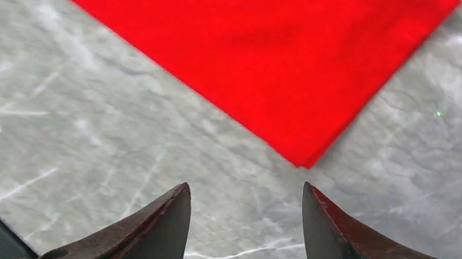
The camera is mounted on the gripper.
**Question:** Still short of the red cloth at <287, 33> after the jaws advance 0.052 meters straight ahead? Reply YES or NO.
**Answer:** YES

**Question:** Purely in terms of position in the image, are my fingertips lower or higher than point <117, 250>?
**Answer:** Higher

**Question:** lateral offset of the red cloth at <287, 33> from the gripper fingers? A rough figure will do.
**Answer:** Right by 0.02 meters

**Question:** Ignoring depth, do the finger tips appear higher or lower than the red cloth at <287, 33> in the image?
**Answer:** Lower

